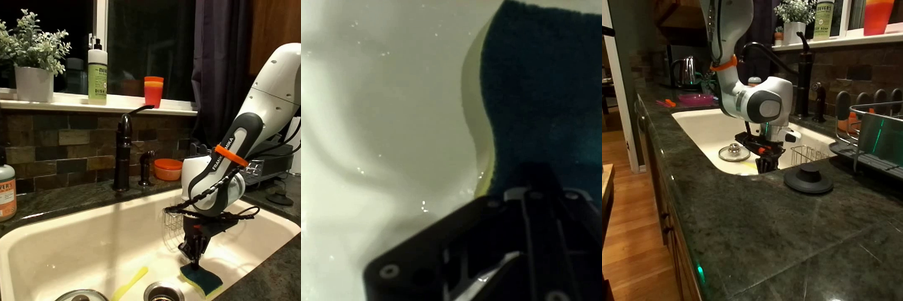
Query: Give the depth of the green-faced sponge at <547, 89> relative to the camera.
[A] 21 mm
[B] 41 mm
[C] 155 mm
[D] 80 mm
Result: [C] 155 mm
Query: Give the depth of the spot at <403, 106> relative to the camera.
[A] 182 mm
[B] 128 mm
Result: [A] 182 mm
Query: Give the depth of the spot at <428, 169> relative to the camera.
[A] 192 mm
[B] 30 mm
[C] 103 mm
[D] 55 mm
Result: [A] 192 mm
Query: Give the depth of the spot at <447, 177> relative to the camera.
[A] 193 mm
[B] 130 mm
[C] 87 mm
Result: [A] 193 mm
